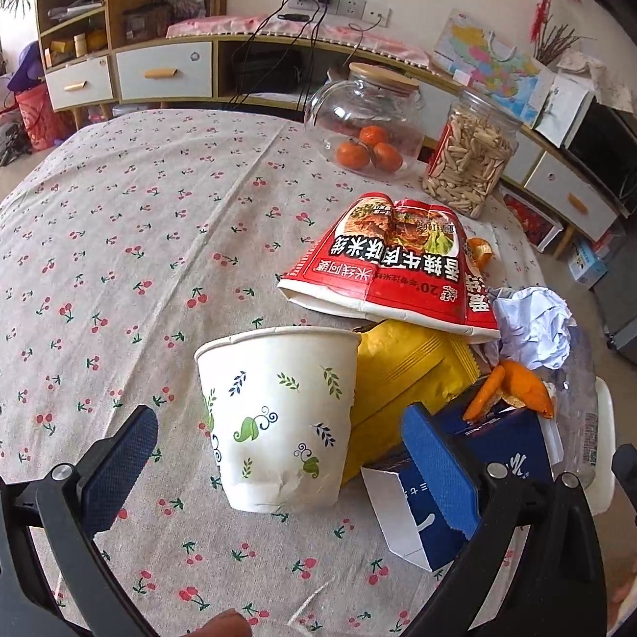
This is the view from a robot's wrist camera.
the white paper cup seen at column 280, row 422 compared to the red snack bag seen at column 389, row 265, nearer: white paper cup
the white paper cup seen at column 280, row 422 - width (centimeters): 6.3
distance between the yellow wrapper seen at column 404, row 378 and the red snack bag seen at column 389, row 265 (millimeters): 64
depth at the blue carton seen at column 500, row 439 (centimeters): 11.9
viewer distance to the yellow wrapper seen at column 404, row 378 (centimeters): 15.3
